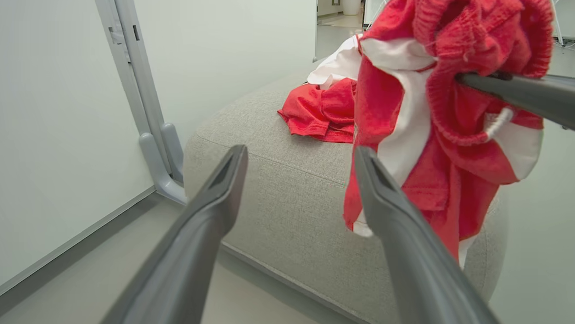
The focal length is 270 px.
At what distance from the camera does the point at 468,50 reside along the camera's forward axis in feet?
0.413

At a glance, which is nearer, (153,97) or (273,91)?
(273,91)

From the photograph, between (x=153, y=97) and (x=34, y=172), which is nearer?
(x=34, y=172)

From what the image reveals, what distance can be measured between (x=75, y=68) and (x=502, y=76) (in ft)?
2.273

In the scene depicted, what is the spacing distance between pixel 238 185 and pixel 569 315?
0.747 meters

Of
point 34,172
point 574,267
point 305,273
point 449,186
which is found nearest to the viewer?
point 449,186

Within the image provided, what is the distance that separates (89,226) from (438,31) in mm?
787

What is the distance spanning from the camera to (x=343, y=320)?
515 millimetres

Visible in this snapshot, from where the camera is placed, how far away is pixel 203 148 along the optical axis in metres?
0.489

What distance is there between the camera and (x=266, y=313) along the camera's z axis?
21.38 inches

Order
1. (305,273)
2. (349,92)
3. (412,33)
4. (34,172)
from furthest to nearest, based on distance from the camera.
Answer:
(34,172) > (305,273) > (349,92) > (412,33)

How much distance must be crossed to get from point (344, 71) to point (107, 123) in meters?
0.548

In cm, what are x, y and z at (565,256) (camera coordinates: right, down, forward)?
(65.2, 22.5, 59.8)

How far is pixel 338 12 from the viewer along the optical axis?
426.7cm

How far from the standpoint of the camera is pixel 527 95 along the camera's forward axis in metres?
0.128

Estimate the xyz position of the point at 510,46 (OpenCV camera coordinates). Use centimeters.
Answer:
(11.6, -6.0, 12.8)

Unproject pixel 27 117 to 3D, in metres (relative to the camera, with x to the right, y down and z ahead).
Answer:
(-0.490, -0.082, 0.486)

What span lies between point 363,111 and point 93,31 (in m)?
0.626

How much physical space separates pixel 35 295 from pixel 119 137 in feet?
1.275

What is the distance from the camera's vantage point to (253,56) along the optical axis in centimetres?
98.4

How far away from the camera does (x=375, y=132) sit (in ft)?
0.595

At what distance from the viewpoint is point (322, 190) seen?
14.87 inches

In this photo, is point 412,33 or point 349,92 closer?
point 412,33
